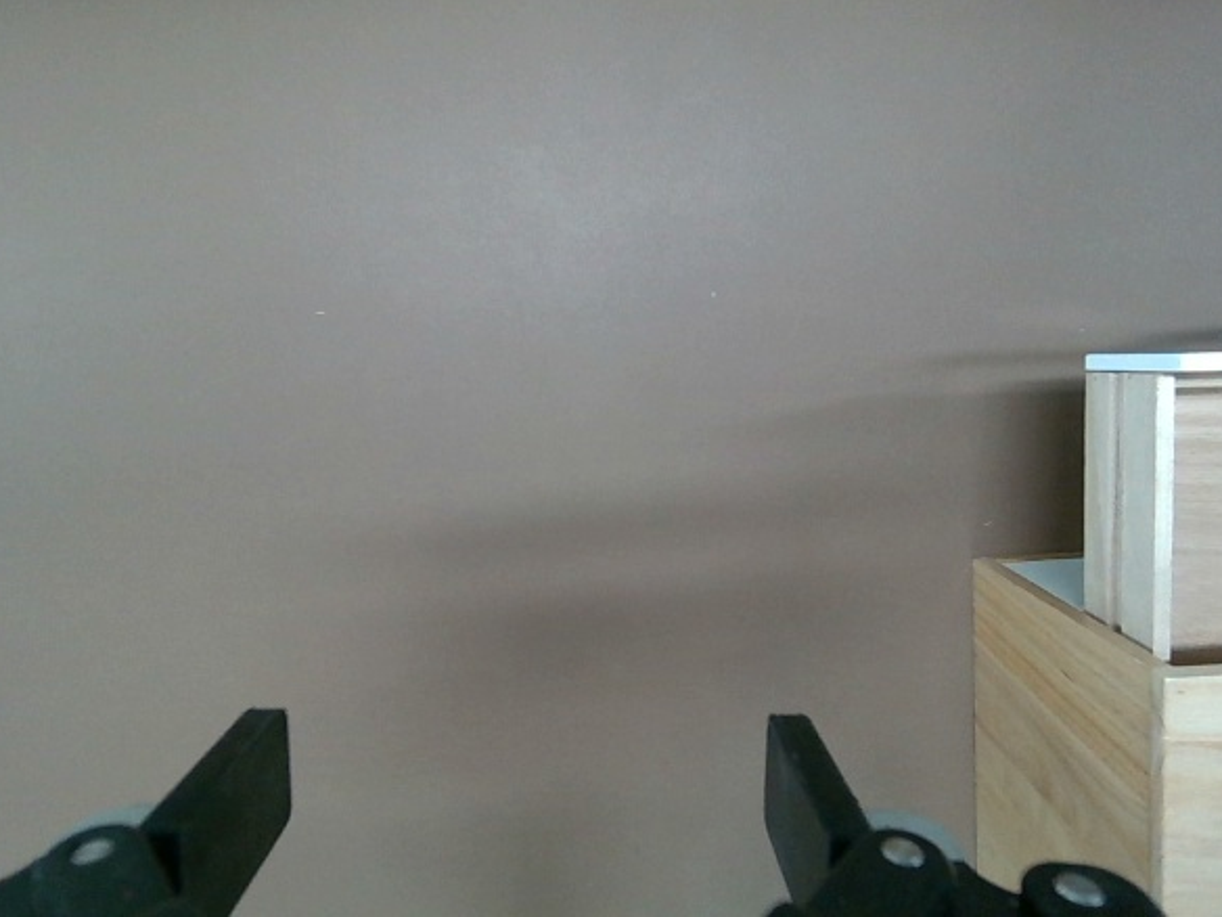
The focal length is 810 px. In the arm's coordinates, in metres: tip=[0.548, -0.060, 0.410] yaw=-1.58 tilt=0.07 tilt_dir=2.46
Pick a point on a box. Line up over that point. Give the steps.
Box: pixel (1107, 744)
Where the gripper would land: (592, 429)
Error right in the picture ≈ 0.273 m
Error up in the picture ≈ -0.148 m
Picture right, in the arm's axes = (cos(yaw), sin(yaw)) = (cos(-1.58), sin(-1.58)) = (-0.009, -1.000)
Picture up, in the arm's axes = (-sin(yaw), cos(yaw)) = (1.000, -0.009)
Move = error right × picture right + error up × picture up = 0.273 × (-0.009, -1.000) + (-0.148) × (1.000, -0.009) = (-0.150, -0.272) m
Target = tip + move = (0.548, -0.060) + (-0.150, -0.272) = (0.398, -0.332) m
Length of the move = √((-0.150)² + (-0.272)²) = 0.311 m
Lined up already (within 0.02 m)? 0.311 ≥ 0.02, so no
